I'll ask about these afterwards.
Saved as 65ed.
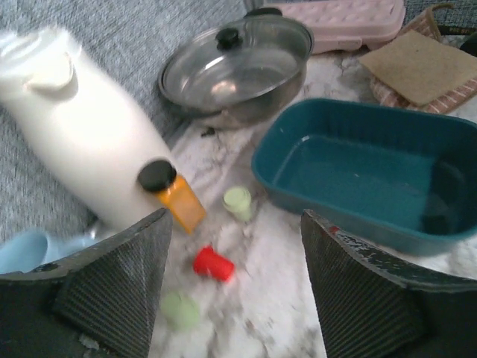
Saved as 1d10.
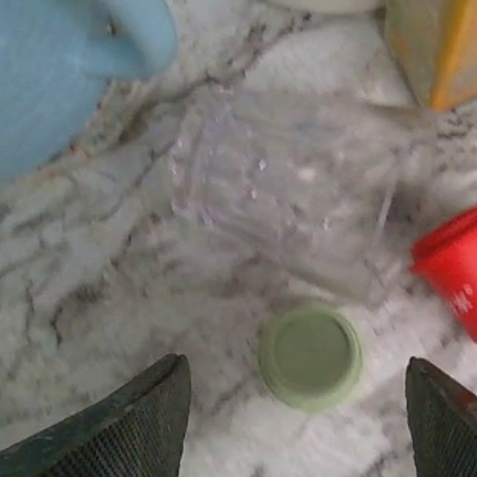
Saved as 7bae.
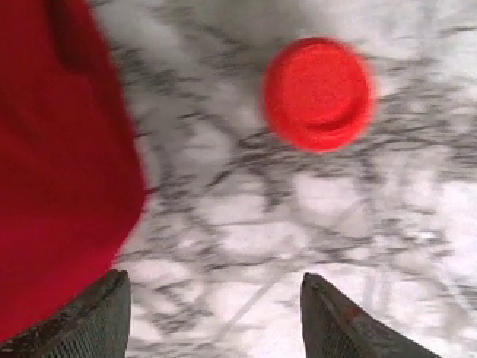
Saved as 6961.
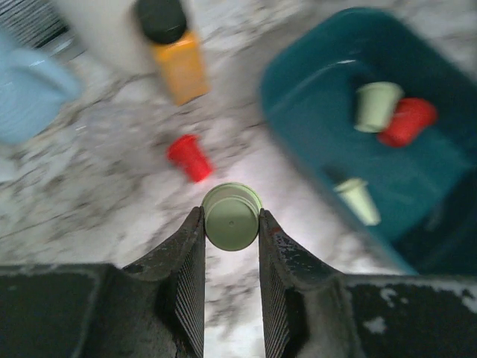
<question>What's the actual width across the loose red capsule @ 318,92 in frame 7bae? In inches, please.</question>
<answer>1.5 inches</answer>
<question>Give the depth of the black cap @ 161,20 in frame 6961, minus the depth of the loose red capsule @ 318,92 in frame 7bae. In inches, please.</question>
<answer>1.3 inches</answer>
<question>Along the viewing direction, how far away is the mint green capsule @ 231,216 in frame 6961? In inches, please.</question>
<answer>5.2 inches</answer>
